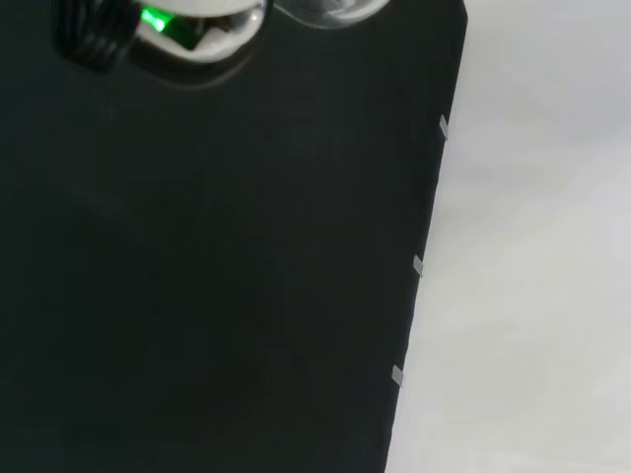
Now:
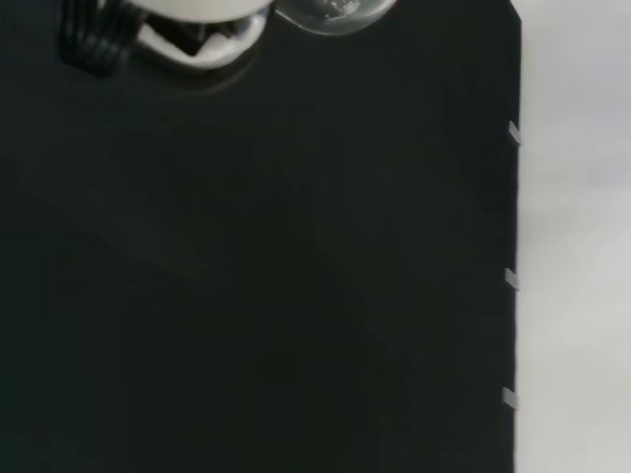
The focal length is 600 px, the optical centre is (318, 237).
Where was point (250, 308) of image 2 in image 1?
[179, 263]
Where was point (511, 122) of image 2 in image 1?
[442, 116]
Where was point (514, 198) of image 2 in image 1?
[432, 189]
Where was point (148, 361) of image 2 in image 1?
[70, 304]
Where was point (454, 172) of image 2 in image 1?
[386, 156]
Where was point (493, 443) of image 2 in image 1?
[376, 416]
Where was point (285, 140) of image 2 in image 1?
[238, 96]
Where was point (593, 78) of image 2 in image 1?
[524, 89]
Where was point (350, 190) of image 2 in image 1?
[291, 158]
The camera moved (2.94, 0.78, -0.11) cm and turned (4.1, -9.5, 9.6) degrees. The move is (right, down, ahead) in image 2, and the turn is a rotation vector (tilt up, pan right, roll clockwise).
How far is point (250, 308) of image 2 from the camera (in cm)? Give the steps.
Match in image 1: (179, 263)
Lens distortion: small
With the camera's turn undone = (179, 263) rotated by (-4.1, 9.5, -9.6) degrees = (290, 319)
Parallax in x = 290 − 250 = 40 px
Pixels from centre = 290 − 318 = -28 px
Depth = (focal length × move right − pixels from centre × move ahead) ÷ parallax = (600 × 2.94 − (-28) × (-0.11)) ÷ 40 = (1764 − 3.08) ÷ 40 = 1760.92 ÷ 40 = 44.0 cm
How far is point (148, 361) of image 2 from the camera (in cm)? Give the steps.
Match in image 1: (70, 304)
Lens distortion: small
With the camera's turn undone = (70, 304) rotated by (-4.1, 9.5, -9.6) degrees = (195, 374)
Parallax in x = 195 − 148 = 47 px
Pixels from centre = 195 − 318 = -123 px
Depth = (focal length × move right − pixels from centre × move ahead) ÷ parallax = (600 × 2.94 − (-123) × (-0.11)) ÷ 47 = (1764 − 13.53) ÷ 47 = 1750.47 ÷ 47 = 37.2 cm
